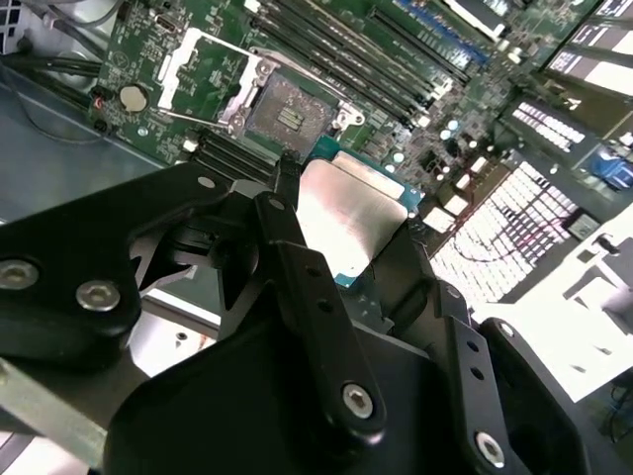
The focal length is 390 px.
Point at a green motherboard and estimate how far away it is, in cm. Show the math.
Position in the image: (374, 74)
Edges: (94, 96), (512, 96)
Size in the image = 512 - 94 = 418 px
True size ≈ 32.8 cm
Depth = focal length × true size / size in the image = 390 × 32.8 / 418 = 30.6 cm
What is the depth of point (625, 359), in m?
0.498
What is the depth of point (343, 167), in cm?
13.6
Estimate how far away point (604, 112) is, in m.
0.221
